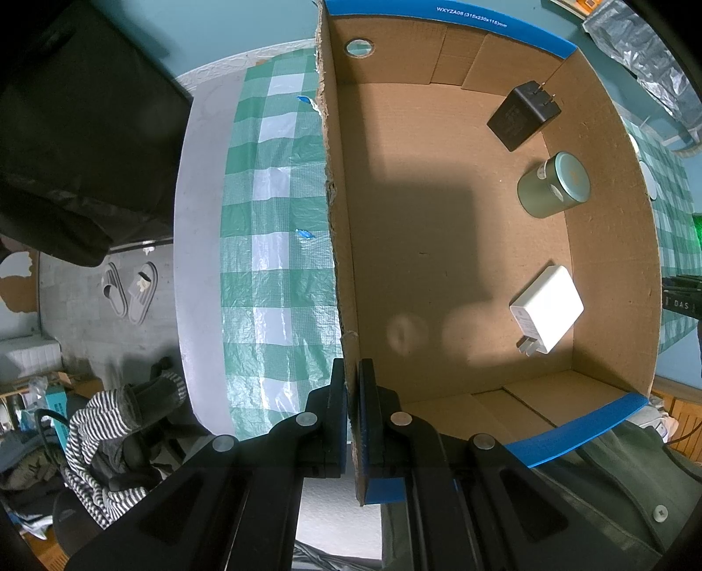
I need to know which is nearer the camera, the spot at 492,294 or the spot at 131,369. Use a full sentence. Measured from the camera, the closer of the spot at 492,294 and the spot at 131,369 is the spot at 492,294.
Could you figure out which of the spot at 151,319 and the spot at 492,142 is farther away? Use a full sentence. From the camera's viewpoint, the farther of the spot at 151,319 and the spot at 492,142 is the spot at 151,319.
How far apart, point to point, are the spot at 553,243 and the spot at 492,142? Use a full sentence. The actual distance between the spot at 553,243 and the spot at 492,142 is close to 112 millimetres.
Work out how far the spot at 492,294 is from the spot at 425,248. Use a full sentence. Going straight from the spot at 492,294 to the spot at 425,248 covers 69 millimetres.
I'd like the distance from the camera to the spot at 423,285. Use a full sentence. The image puts the spot at 423,285 at a depth of 203 millimetres.
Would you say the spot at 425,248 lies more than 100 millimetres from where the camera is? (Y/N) Y.
